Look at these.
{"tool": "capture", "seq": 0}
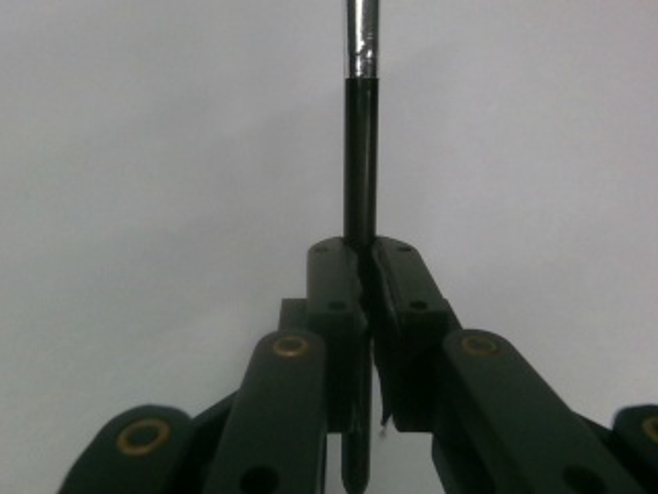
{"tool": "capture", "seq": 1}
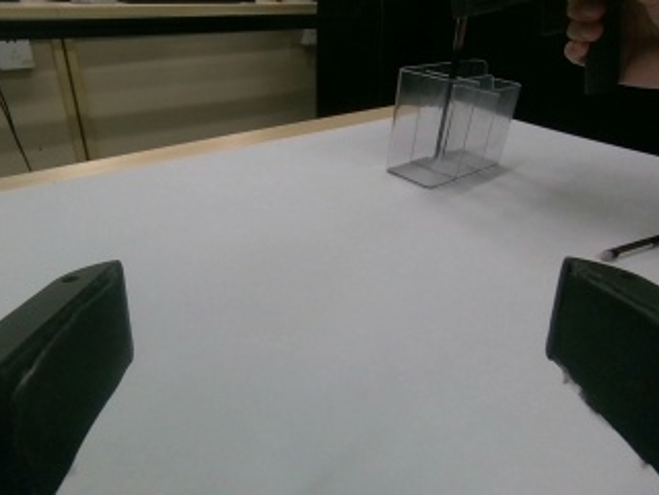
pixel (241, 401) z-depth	0.21 m
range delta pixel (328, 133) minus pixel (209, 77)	-1.00 m
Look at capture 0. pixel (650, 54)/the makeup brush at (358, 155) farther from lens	Pixel (650, 54)
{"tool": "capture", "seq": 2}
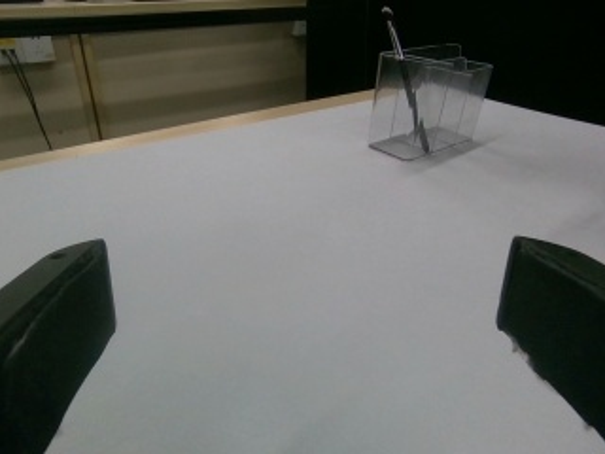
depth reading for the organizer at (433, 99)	0.42 m
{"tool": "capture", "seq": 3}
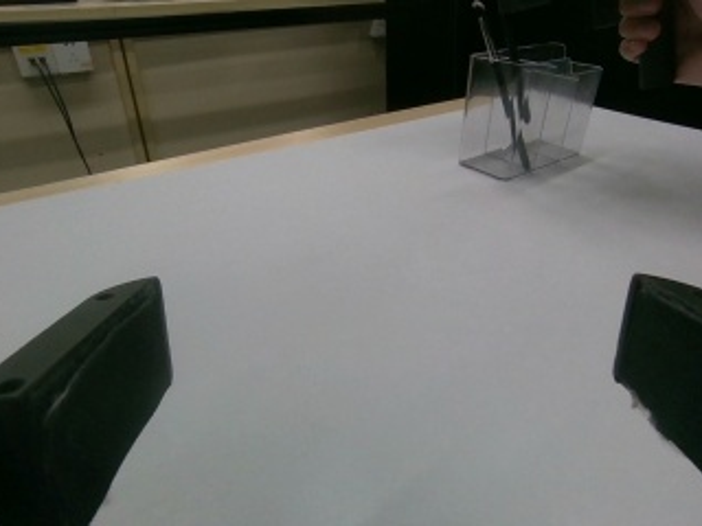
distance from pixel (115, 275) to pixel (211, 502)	0.18 m
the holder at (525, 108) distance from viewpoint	0.40 m
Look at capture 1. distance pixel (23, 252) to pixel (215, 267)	0.13 m
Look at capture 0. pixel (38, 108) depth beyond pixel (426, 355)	0.07 m
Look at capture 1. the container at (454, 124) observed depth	0.41 m
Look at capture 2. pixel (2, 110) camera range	1.20 m
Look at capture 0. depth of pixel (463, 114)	0.17 m
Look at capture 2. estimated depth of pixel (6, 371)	0.05 m
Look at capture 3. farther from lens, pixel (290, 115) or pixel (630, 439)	Pixel (290, 115)
